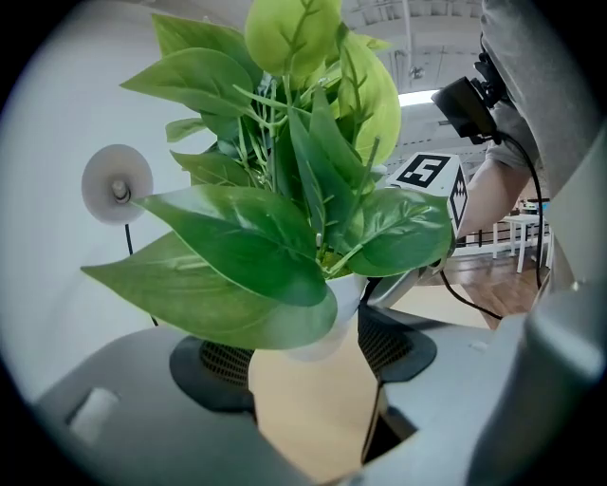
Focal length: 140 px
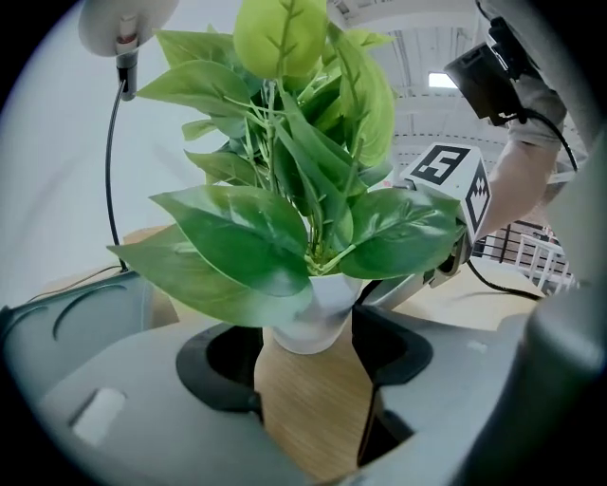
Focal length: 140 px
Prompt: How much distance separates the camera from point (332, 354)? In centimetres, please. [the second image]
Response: 11.5

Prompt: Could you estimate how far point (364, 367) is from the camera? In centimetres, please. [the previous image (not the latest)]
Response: 21.4

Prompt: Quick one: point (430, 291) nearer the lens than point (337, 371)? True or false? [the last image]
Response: false

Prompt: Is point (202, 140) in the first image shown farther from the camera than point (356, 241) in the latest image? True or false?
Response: true

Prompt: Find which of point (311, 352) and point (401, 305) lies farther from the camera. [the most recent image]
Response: point (401, 305)

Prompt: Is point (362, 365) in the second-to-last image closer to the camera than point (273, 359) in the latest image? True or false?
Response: false

